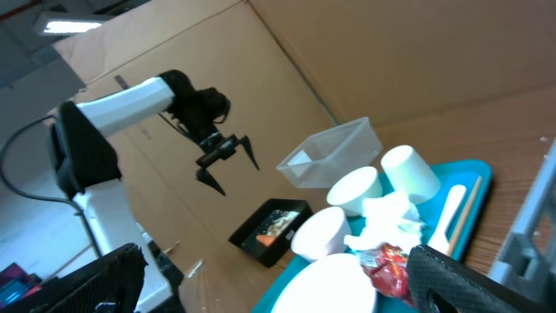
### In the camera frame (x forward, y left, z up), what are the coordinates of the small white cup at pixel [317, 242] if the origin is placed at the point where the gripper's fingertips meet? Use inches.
(16.7, -3.0, -4.9)

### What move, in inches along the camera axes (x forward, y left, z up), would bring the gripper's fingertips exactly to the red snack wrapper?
(10.6, -5.5, -4.0)

